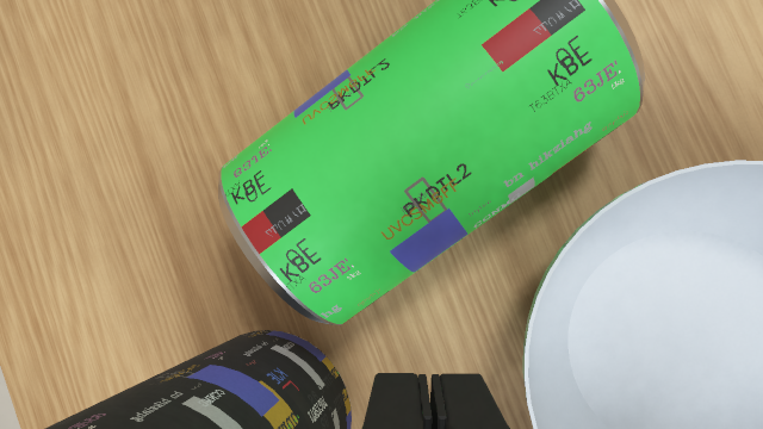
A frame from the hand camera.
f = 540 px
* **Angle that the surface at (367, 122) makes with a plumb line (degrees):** 77°
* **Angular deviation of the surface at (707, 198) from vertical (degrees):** 32°
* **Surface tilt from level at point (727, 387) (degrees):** 0°
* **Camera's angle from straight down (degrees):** 9°
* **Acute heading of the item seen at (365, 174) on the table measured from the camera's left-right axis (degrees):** 36°
